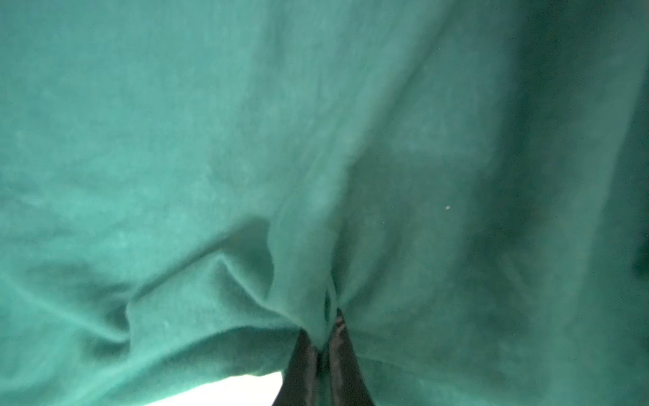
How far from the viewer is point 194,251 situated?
9.2 cm

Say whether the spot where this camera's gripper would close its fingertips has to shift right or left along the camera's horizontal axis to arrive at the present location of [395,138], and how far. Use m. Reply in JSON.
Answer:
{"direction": "right", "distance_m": 0.027}

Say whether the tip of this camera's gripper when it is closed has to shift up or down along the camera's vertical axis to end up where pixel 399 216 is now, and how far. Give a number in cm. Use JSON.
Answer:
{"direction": "up", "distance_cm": 4.5}

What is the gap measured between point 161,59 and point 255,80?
34mm

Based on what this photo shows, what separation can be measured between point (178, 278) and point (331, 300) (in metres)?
0.063

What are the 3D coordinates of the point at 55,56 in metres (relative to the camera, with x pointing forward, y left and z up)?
(0.080, 0.093, 0.047)

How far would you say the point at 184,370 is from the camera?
0.101 metres

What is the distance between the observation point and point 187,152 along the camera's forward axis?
0.085 m

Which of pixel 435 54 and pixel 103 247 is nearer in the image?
pixel 435 54

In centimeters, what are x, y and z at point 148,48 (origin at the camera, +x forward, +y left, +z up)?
(7.8, 5.9, 4.9)

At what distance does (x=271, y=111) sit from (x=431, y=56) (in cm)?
5.4

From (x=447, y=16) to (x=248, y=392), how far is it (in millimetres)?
159

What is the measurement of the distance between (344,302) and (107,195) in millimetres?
103

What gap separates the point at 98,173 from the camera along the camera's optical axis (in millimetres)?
87

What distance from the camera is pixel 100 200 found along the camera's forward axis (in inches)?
3.51

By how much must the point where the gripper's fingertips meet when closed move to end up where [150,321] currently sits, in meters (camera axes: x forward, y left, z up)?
(0.001, 0.070, 0.003)

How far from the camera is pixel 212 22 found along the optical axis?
0.244 feet

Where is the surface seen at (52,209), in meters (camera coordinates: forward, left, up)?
(0.090, 0.106, -0.003)

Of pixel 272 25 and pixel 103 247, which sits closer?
pixel 272 25

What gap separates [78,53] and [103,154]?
1.29 inches

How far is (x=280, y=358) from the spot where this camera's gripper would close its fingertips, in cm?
2.4

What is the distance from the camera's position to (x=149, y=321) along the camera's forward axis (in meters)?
0.095

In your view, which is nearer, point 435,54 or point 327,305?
point 435,54

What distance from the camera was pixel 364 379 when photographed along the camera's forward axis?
10.2cm

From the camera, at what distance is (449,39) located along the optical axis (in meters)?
0.070
